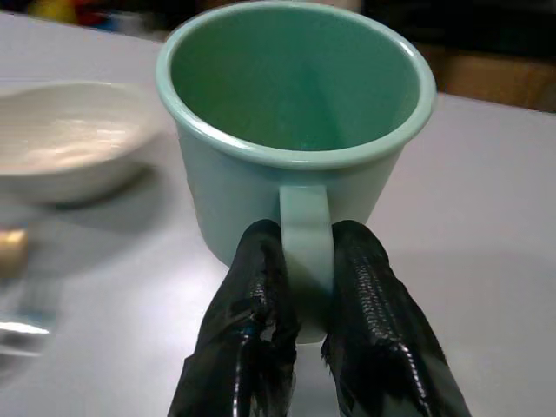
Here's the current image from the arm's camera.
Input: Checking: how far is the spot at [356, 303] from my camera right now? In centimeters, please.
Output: About 6.3 centimeters
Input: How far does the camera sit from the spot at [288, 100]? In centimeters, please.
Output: About 15.5 centimeters
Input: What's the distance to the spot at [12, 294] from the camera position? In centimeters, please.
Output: About 22.2 centimeters
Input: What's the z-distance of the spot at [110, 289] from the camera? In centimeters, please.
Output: About 22.9 centimeters
